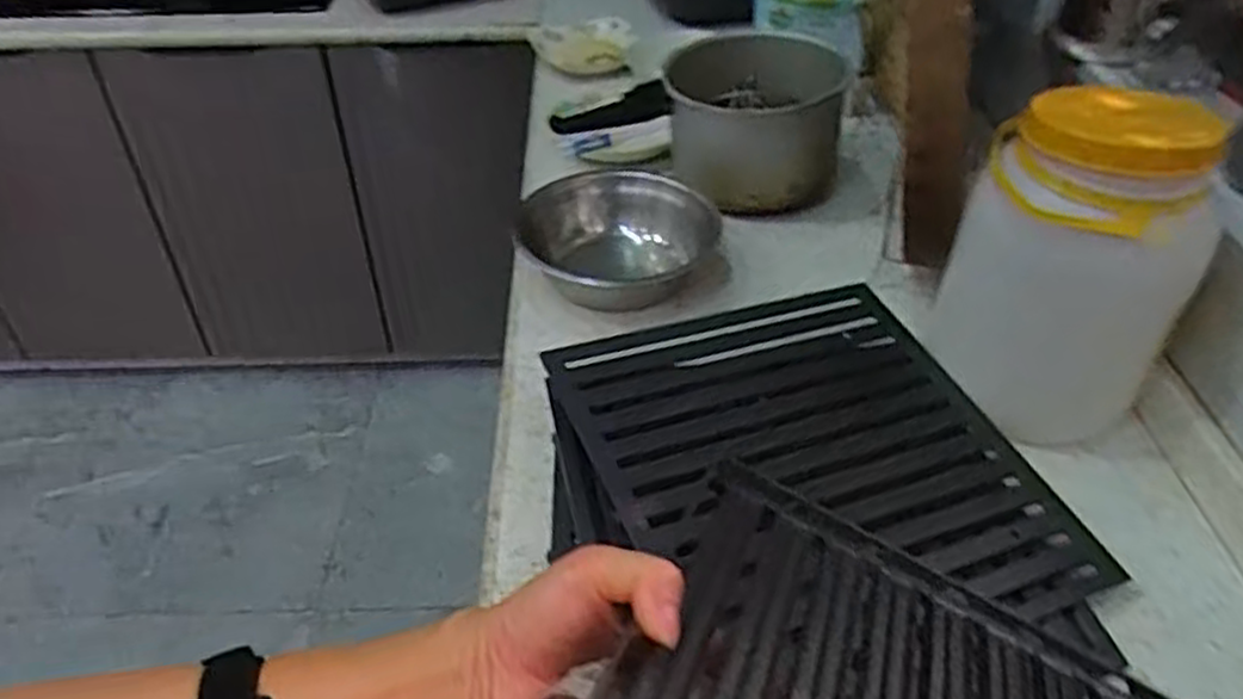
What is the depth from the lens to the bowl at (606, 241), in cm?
96.9
